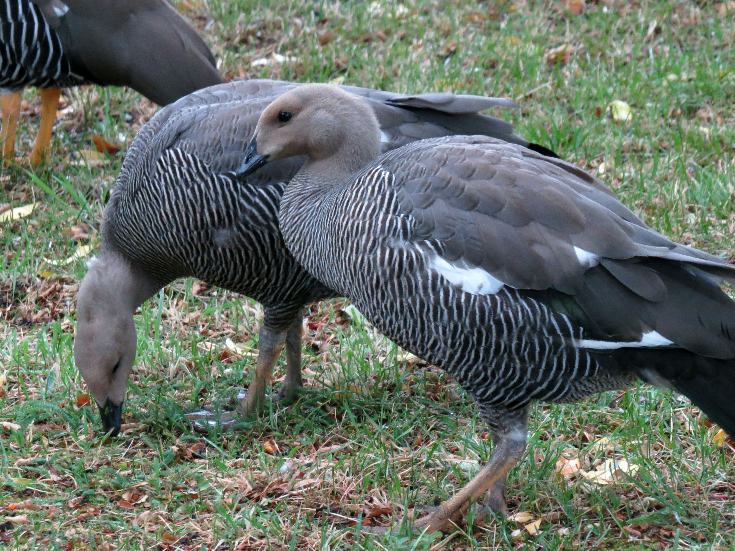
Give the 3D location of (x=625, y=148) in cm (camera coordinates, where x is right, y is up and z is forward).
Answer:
(185, 91, 1282)

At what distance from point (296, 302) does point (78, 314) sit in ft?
3.51

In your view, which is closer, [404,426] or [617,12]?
[404,426]

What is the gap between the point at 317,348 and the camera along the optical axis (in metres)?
10.4

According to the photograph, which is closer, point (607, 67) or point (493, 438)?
point (493, 438)

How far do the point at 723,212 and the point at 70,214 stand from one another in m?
4.40

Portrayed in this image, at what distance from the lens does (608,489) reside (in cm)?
745

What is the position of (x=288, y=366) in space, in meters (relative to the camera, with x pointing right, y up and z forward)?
(-0.42, -0.48, 9.42)

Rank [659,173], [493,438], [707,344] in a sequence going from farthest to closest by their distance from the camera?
[659,173], [493,438], [707,344]

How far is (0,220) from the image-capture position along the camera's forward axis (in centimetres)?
1238

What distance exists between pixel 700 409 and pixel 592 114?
18.8 ft

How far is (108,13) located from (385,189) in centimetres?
565

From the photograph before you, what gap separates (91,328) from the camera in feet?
27.4

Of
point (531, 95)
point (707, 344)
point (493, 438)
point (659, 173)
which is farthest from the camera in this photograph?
point (531, 95)

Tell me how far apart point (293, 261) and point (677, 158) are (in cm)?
435

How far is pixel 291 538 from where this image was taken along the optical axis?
23.0 ft

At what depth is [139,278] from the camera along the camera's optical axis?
29.4ft

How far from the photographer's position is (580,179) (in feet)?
24.4

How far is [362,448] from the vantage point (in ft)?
26.4

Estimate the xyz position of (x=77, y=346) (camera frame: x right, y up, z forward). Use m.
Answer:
(-1.35, -0.33, 8.32)

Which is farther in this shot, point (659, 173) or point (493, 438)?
point (659, 173)

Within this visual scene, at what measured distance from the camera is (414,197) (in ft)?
22.5

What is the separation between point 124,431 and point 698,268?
11.0 feet
